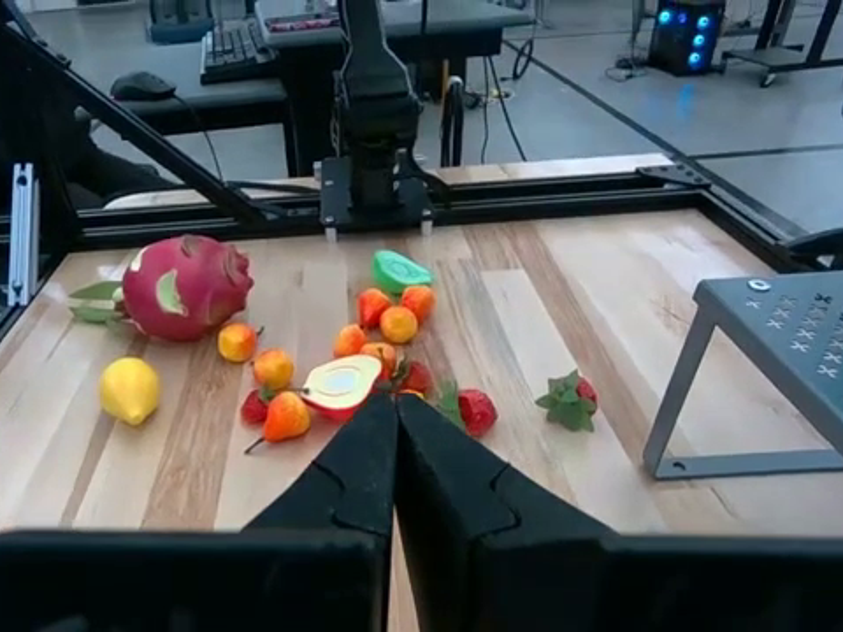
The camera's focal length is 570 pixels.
Question: If only the right half of the picture were kept, would the yellow lemon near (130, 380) be cropped out?
Answer: yes

Question: Would cropping away the right half of this picture keep the yellow lemon in view?
Answer: yes

